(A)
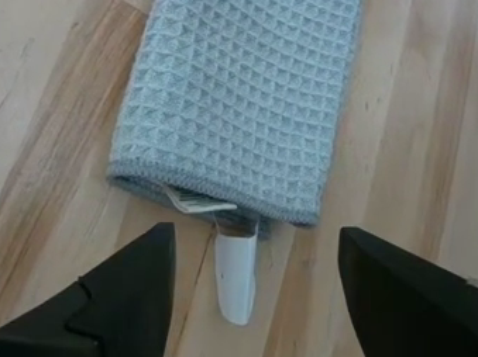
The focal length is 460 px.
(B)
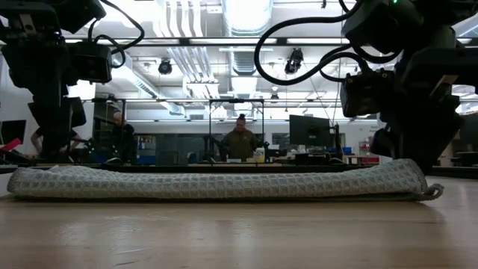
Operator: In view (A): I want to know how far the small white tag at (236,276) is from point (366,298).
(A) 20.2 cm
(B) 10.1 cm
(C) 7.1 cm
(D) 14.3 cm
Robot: B
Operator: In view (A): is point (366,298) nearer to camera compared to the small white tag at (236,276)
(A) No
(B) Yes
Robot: B
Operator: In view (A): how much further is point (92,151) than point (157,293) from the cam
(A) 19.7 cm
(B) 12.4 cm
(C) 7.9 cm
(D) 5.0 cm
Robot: C
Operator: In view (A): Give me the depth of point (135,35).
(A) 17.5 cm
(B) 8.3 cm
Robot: A
